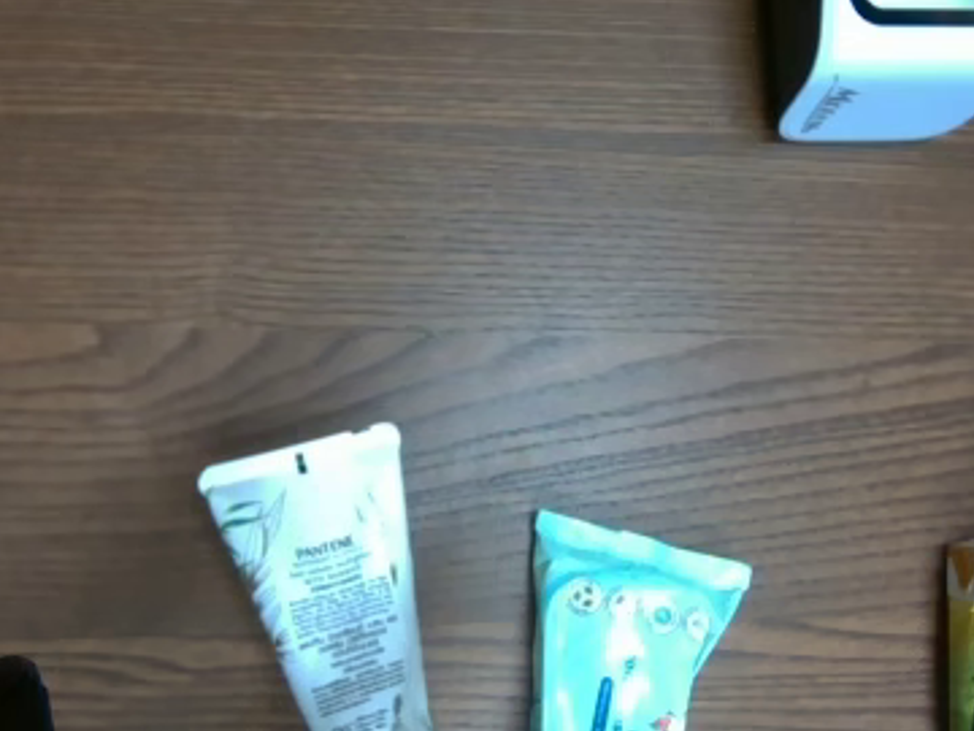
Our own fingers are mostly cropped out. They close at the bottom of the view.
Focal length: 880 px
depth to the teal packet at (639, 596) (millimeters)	345
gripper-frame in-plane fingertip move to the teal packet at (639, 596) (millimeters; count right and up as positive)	57, -150
